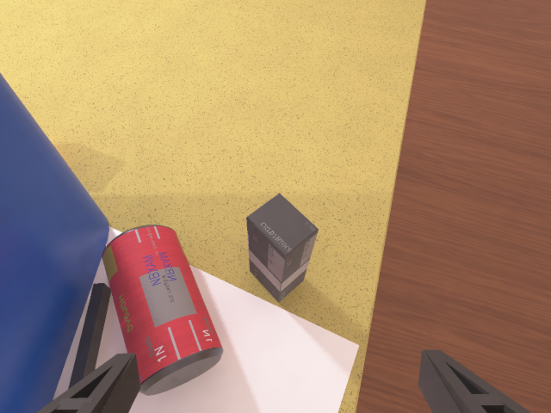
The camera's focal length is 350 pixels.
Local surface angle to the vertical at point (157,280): 77 degrees
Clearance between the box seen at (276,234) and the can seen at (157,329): 50 mm
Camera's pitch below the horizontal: 58 degrees
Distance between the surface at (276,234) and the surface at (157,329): 108 mm
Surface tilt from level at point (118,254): 26 degrees
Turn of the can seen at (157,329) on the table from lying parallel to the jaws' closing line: 64 degrees
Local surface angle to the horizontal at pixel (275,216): 0 degrees
